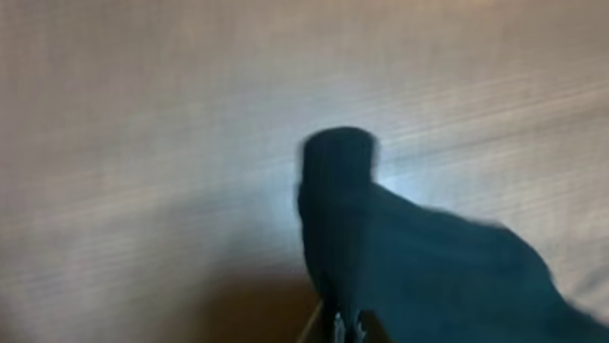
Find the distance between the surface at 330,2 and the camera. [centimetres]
About 28.7 cm from the camera.
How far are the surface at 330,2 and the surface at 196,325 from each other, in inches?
~7.5 in
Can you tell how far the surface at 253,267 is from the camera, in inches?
9.8 in, roughly.
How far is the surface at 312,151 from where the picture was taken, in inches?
Maybe 10.4 in.
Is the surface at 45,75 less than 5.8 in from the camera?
nope
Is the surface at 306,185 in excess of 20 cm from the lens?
yep
